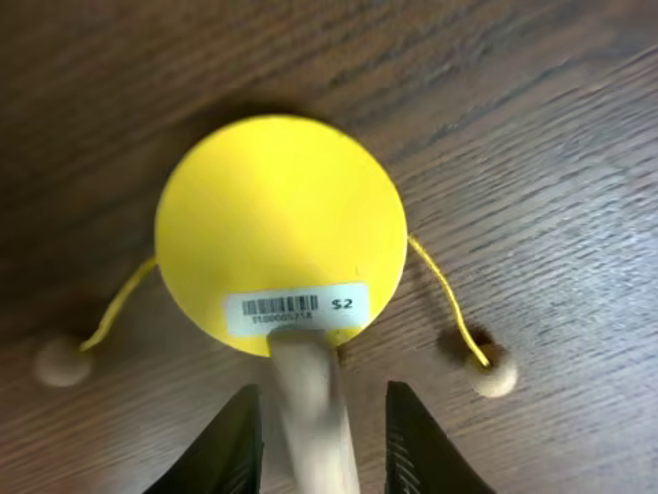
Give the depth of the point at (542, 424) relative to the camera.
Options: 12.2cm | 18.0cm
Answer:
12.2cm
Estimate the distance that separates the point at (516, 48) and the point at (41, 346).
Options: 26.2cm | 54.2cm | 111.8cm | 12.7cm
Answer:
12.7cm
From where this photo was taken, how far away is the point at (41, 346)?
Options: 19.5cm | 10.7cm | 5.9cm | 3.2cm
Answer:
10.7cm
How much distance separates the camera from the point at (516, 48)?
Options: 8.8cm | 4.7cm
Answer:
8.8cm
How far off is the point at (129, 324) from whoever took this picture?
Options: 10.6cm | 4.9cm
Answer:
10.6cm
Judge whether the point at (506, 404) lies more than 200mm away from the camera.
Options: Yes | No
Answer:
No
